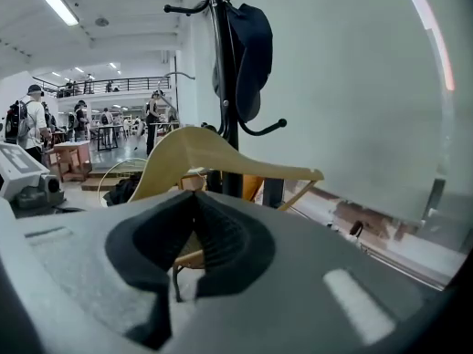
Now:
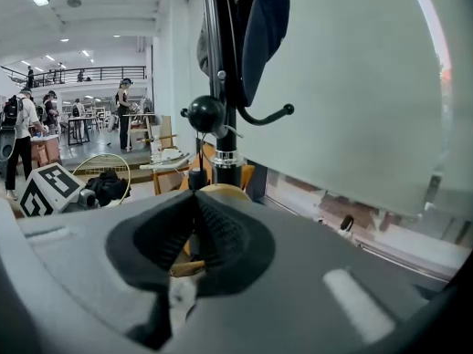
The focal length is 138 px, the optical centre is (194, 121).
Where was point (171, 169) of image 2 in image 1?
[193, 173]
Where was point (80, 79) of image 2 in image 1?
[109, 90]
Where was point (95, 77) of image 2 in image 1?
[122, 87]
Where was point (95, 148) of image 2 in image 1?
[122, 153]
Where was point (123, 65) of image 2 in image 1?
[149, 76]
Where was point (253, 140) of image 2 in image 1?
[269, 147]
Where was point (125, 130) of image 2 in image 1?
[152, 138]
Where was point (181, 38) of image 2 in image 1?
[202, 52]
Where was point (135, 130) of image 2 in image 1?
[161, 138]
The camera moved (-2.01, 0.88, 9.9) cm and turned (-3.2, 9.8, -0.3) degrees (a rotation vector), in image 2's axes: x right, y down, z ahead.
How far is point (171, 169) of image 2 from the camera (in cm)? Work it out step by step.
Same point in image 1: (193, 173)
Lens distortion: small
Corrected for the turn = (193, 173) rotated by (3.2, -9.8, 0.3) degrees = (169, 165)
Shift in y = 165 - 169 = -4 px, too small to triangulate
Depth by eye ≈ 89.2 cm
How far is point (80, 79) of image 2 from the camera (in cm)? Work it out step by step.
Same point in image 1: (109, 90)
Lens distortion: too large to triangulate
Depth by eye ≈ 326.6 cm
